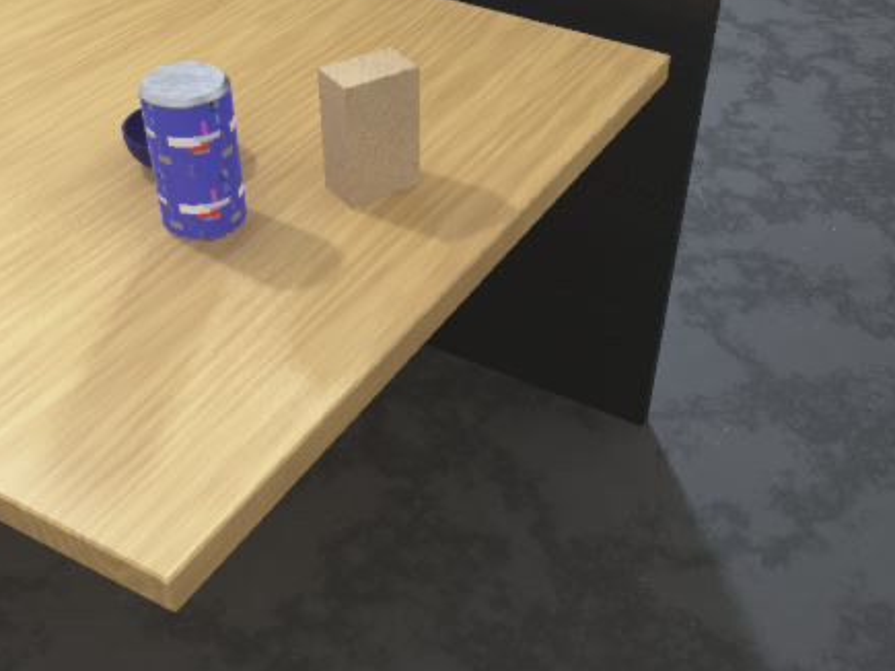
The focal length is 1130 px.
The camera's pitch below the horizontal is 40°.
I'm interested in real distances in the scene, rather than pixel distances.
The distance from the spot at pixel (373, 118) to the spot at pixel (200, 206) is 6 inches.
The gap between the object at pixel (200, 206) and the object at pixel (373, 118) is 3 inches.
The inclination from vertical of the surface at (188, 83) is 90°.
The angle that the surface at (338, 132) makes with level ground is 90°.
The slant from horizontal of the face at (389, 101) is 90°.
